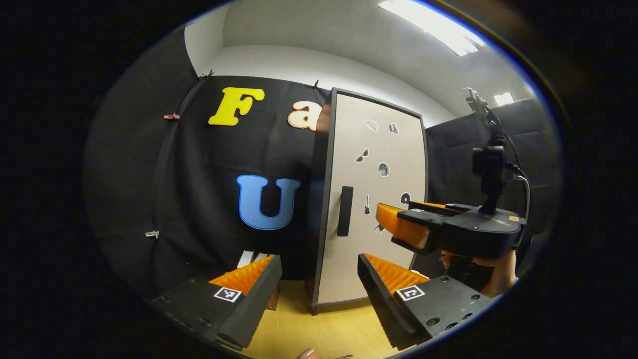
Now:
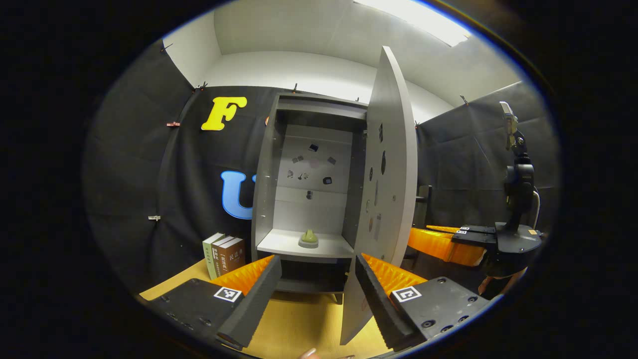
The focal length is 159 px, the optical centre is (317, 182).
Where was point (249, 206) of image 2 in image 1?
[273, 215]
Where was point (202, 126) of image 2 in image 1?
[210, 120]
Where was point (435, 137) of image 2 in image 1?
[443, 141]
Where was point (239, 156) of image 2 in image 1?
[258, 157]
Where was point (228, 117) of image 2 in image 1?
[243, 111]
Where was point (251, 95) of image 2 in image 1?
[268, 88]
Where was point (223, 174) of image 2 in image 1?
[239, 178]
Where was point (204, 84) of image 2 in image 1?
[210, 72]
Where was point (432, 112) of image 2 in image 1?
[432, 116]
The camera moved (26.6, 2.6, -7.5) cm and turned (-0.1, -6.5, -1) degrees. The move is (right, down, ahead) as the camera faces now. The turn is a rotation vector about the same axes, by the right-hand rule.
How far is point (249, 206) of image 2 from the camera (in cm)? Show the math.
Match in image 1: (273, 215)
Lens distortion: too large to triangulate
Depth ≈ 89.2 cm
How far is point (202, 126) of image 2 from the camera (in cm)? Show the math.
Match in image 1: (210, 120)
Lens distortion: too large to triangulate
Depth ≈ 80.5 cm
